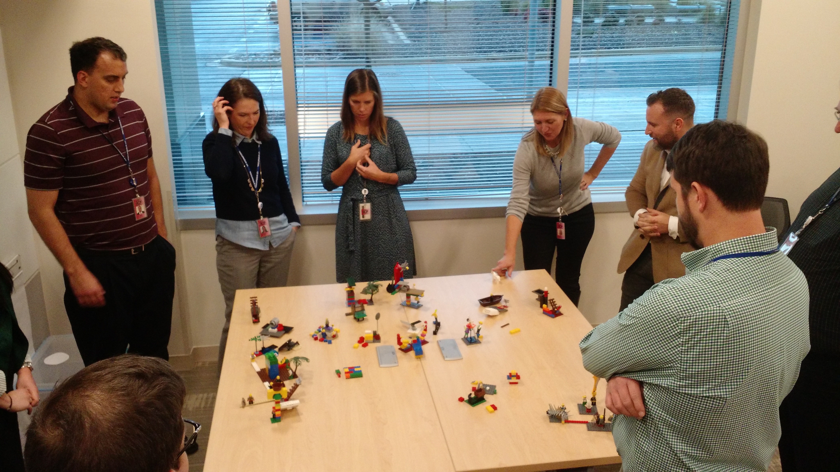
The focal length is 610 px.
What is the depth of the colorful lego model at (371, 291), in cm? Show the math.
Edges: (379, 281), (368, 305)
Real size ≈ 11.6 cm
Size in pixels = √((379 − 368)² + (305 − 281)²) = 26 px
Depth = focal length × real size ÷ size in pixels = 610 × 11.6 ÷ 26 = 272.2 cm
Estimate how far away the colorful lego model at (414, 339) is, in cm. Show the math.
Edges: (418, 320), (418, 357)
Real size ≈ 14.5 cm
Size in pixels = 357 − 320 = 37 px
Depth = focal length × real size ÷ size in pixels = 610 × 14.5 ÷ 37 = 239.1 cm
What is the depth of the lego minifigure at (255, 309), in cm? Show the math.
Edges: (254, 296), (256, 323)
Real size ≈ 11.4 cm
Size in pixels = √((256 − 254)² + (323 − 296)²) = 27 px
Depth = focal length × real size ÷ size in pixels = 610 × 11.4 ÷ 27 = 257.6 cm
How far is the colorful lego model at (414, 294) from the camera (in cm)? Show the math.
Edges: (398, 290), (424, 290)
Real size ≈ 11.7 cm
Size in pixels = 424 − 398 = 26 px
Depth = focal length × real size ÷ size in pixels = 610 × 11.7 ÷ 26 = 274.5 cm
